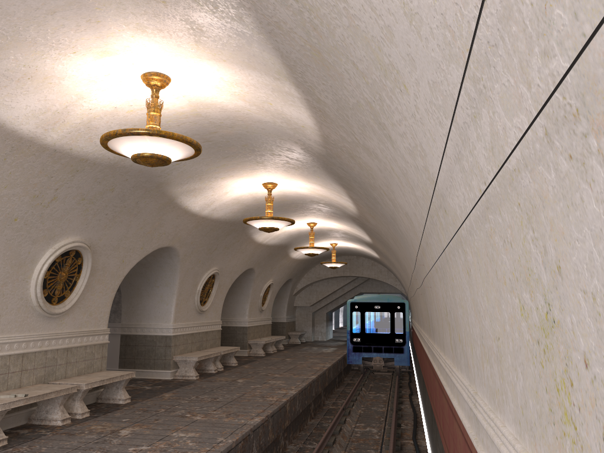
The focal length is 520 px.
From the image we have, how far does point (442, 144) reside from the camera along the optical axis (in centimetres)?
194

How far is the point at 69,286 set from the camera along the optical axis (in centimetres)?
816

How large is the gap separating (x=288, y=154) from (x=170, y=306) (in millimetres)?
5915

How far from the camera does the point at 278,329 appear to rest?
2365 cm

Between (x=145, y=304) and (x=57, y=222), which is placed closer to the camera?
(x=57, y=222)

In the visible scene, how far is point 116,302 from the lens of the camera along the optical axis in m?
12.4

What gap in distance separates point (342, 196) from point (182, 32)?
17.9 feet

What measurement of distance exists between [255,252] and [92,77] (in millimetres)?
10709

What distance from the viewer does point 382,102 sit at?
110 inches

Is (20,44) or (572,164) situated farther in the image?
(20,44)

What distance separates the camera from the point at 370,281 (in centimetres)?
2620

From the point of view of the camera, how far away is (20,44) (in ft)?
15.0

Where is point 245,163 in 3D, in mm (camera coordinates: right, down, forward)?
(-940, -1049, 8731)

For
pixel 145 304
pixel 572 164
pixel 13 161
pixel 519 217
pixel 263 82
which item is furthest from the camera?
pixel 145 304

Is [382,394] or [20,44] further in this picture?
[382,394]

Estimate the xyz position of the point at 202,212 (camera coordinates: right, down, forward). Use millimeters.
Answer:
(-2034, -294, 10639)

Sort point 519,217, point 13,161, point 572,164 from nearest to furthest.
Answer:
point 572,164 → point 519,217 → point 13,161

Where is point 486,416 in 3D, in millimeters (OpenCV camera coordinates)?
(787, 807, 2225)

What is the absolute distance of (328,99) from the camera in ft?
13.6

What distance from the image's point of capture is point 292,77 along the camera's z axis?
14.2 feet

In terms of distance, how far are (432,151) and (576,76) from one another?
148cm

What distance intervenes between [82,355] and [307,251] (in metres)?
7.12

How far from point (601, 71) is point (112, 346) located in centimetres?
1288
